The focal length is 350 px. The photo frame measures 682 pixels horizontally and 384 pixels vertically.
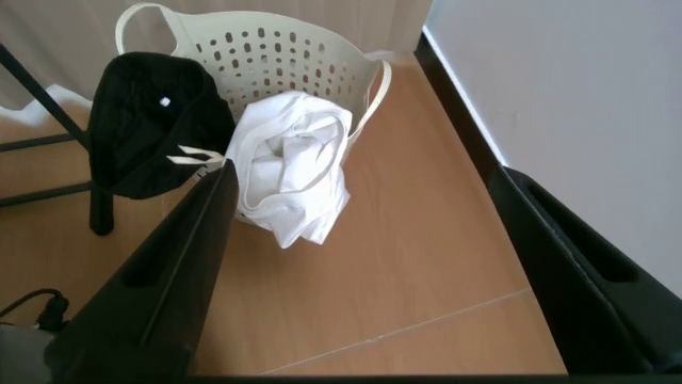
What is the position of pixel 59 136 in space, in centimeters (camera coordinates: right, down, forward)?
(-71.6, -14.0, 87.2)

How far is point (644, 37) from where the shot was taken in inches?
19.40

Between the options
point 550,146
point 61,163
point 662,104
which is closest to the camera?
point 662,104

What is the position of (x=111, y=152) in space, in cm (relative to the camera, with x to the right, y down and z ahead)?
(-34.7, -5.9, 52.2)

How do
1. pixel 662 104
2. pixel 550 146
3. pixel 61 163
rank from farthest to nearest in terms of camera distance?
pixel 61 163 → pixel 550 146 → pixel 662 104

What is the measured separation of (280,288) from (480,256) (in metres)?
0.46

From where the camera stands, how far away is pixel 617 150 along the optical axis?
563 millimetres

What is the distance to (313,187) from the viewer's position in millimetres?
477

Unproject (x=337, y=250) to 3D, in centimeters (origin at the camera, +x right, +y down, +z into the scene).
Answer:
(-0.3, 13.5, 78.5)

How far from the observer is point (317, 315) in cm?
71.7

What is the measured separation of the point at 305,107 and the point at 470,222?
53.2 centimetres

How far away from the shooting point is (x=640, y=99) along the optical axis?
514 millimetres

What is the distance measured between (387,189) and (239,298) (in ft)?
1.40

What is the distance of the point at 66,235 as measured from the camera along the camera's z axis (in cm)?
76.4

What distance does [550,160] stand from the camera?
0.70 metres

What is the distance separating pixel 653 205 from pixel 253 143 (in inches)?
24.34

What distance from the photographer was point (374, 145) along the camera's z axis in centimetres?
92.8

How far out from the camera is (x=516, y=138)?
77.5cm

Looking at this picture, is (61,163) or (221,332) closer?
(221,332)

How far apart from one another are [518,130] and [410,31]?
47.6cm

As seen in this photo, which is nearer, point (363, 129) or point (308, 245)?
point (308, 245)

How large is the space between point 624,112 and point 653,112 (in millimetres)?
41

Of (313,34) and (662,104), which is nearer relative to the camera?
(662,104)
